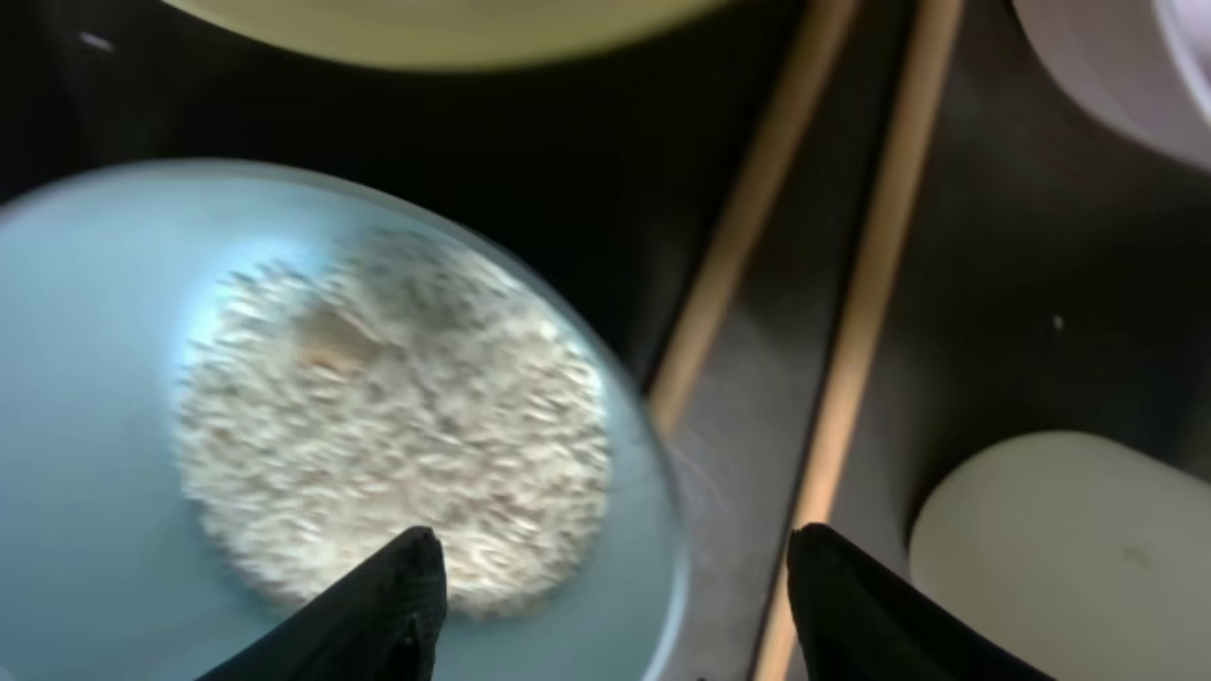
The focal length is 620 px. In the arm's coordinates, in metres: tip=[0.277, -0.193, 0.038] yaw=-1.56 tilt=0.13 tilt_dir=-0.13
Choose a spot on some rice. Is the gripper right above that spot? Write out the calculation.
Rice: at (388, 400)
Going straight down, the gripper lands at: (602, 444)
Error right in the picture ~ -0.045 m
Error up in the picture ~ 0.009 m
Picture right, in the arm's axes = (cos(yaw), sin(yaw)) = (cos(-1.56), sin(-1.56)) = (0.011, -1.000)
Picture up, in the arm's axes = (-sin(yaw), cos(yaw)) = (1.000, 0.011)
Move = error right * picture right + error up * picture up = -0.045 * (0.011, -1.000) + 0.009 * (1.000, 0.011) = (0.009, 0.045) m
Target = tip + move = (0.277, -0.193) + (0.009, 0.045) = (0.286, -0.148) m
Distance to move = sqrt(0.009**2 + 0.045**2) = 0.046 m
Lined up (within 0.02 m)? 0.046 >= 0.02, so no
